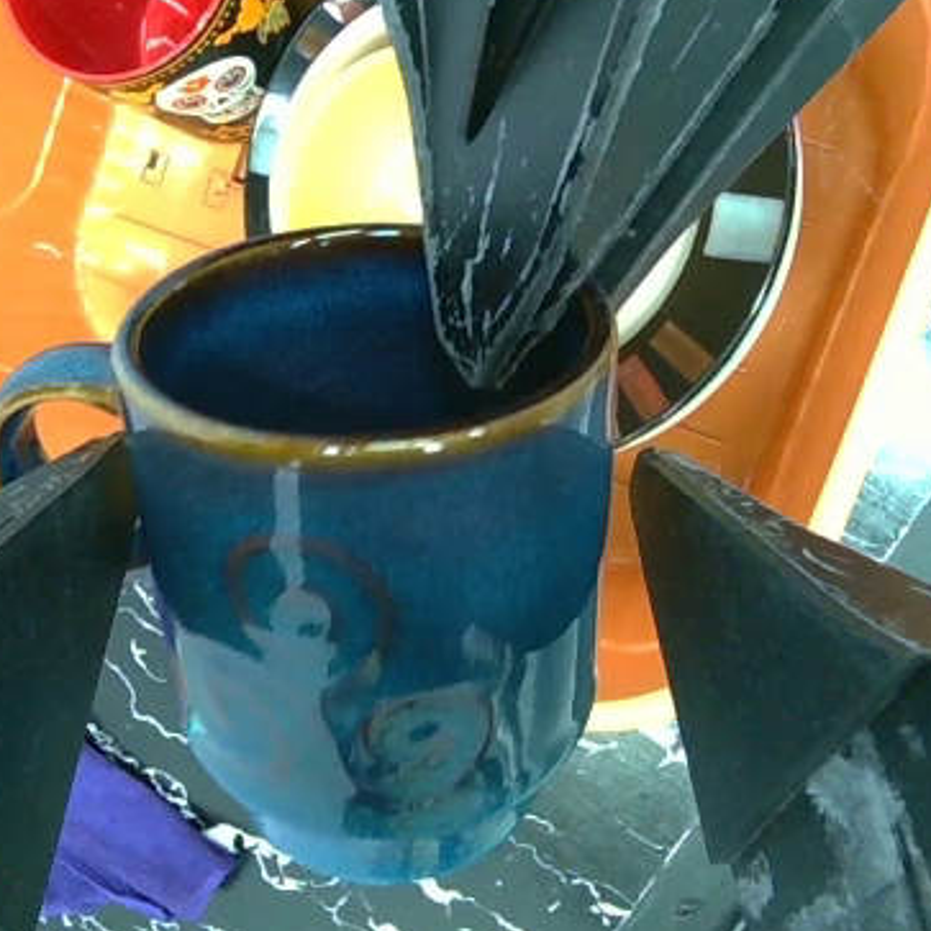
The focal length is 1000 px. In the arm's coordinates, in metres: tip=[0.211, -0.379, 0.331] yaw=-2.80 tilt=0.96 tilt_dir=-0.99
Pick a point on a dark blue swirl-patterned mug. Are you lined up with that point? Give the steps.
Dark blue swirl-patterned mug: pixel (373, 534)
Spot straight below the gripper: (383, 469)
Gap right in the picture ≈ 0.014 m
Gap up in the picture ≈ -0.004 m
Picture right, in the arm's axes = (cos(yaw), sin(yaw)) = (cos(-2.80), sin(-2.80)) = (-0.942, -0.335)
Picture up, in the arm's axes = (-sin(yaw), cos(yaw)) = (0.335, -0.942)
Move = gap right × picture right + gap up × picture up = 0.014 × (-0.942, -0.335) + (-0.004) × (0.335, -0.942) = (-0.015, -0.001) m
New position = tip + move = (0.211, -0.379) + (-0.015, -0.001) = (0.196, -0.380) m
Distance to move = √((-0.015)² + (-0.001)²) = 0.015 m
Lined up (within 0.02 m)? 0.015 < 0.02, so yes
